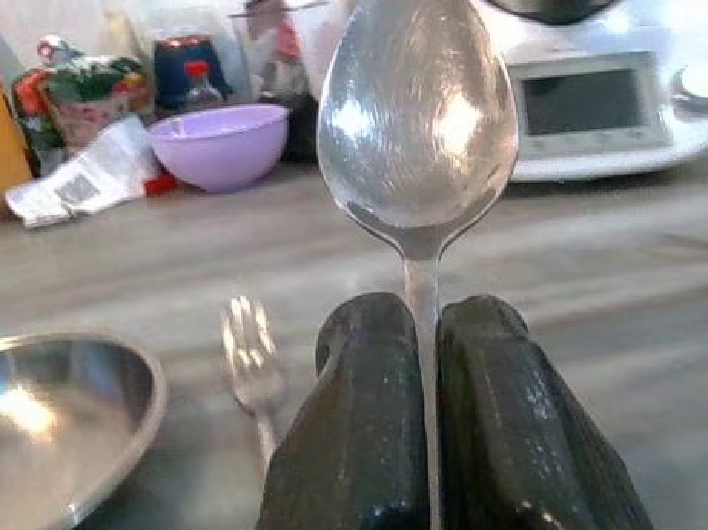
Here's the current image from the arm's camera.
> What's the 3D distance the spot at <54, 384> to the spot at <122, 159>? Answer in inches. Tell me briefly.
I'd say 15.6 inches.
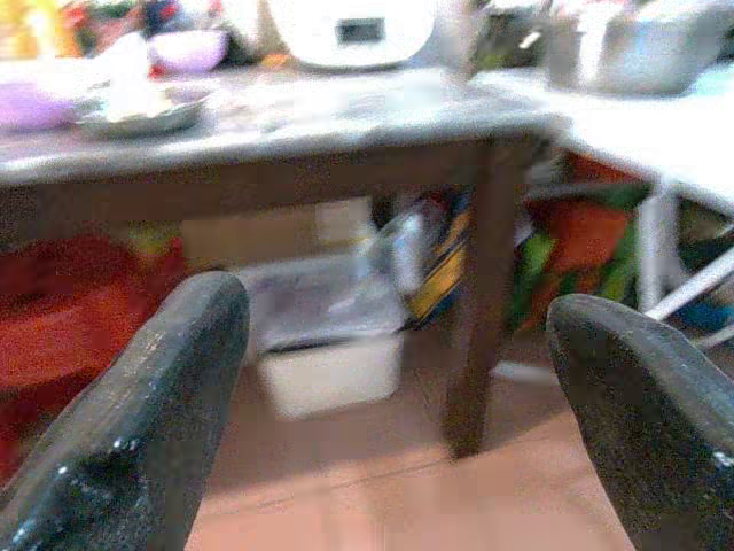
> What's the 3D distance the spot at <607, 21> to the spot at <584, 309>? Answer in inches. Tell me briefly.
I'd say 25.5 inches.
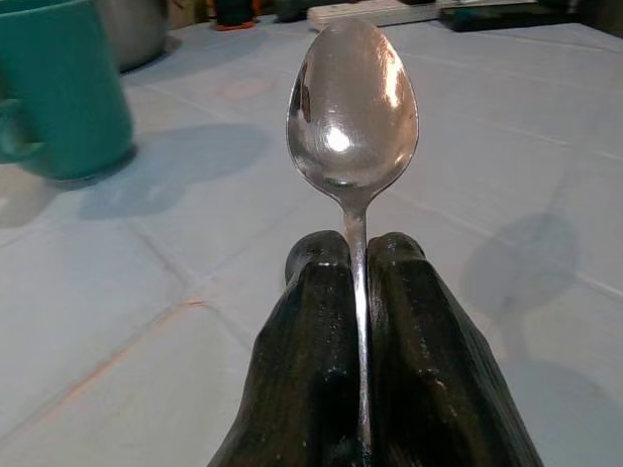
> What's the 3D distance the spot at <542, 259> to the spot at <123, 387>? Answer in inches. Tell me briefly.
I'd say 6.3 inches.
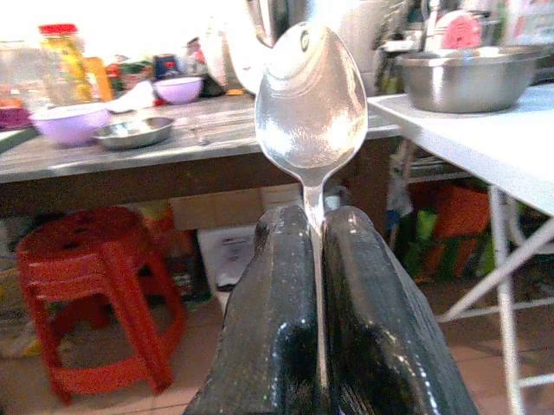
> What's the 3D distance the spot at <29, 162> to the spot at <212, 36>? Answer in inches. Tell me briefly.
I'd say 26.8 inches.
